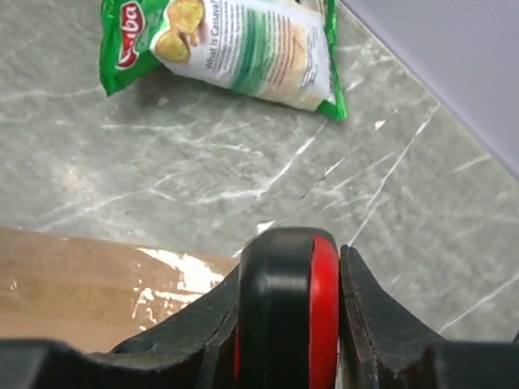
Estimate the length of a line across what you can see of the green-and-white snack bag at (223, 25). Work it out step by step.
Real size ≈ 25.1 cm
Endpoints: (101, 12), (335, 38)
Size in the image = √((335 − 101)² + (38 − 12)²) = 235 px
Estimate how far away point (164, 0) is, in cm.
45.0
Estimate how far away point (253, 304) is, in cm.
9.0
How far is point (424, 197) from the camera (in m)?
0.58
